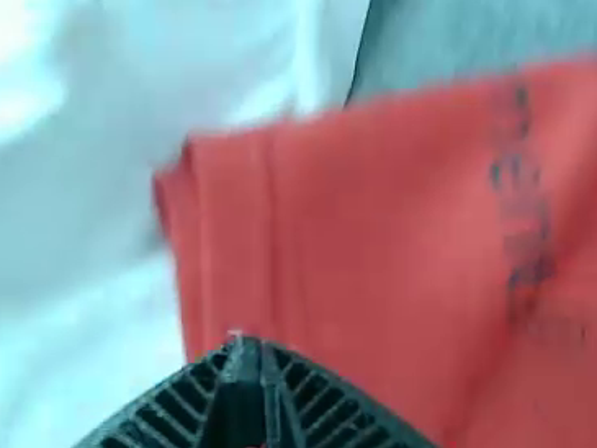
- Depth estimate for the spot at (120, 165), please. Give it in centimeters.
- 16.4 cm
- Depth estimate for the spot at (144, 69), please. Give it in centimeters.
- 15.9 cm
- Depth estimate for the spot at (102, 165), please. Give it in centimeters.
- 16.0 cm
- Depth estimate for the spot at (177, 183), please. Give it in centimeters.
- 17.5 cm
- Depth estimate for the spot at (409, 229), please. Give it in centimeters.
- 18.4 cm
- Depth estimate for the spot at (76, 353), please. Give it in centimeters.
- 16.9 cm
